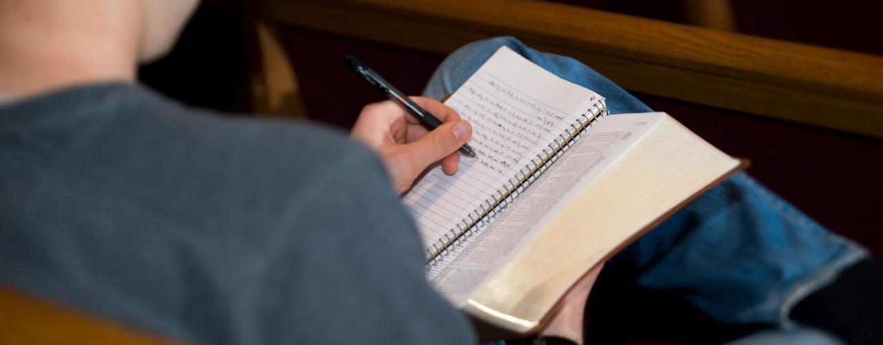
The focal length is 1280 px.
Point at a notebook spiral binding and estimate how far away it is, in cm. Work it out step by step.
Pixel: (513, 186)
Edges: (426, 263), (605, 107)
Apparent size = √((605 - 426)² + (263 - 107)²) = 237 px
Real size ≈ 18.4 cm
Distance = focal length · real size / apparent size = 1280 · 18.4 / 237 = 99.4 cm
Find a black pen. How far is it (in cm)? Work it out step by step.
Pixel: (398, 98)
Edges: (344, 57), (474, 155)
Apparent size = √((474 - 344)² + (155 - 57)²) = 163 px
Real size ≈ 13.4 cm
Distance = focal length · real size / apparent size = 1280 · 13.4 / 163 = 105.2 cm
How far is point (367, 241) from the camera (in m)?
0.696
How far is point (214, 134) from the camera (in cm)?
69.8
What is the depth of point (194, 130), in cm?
69.9
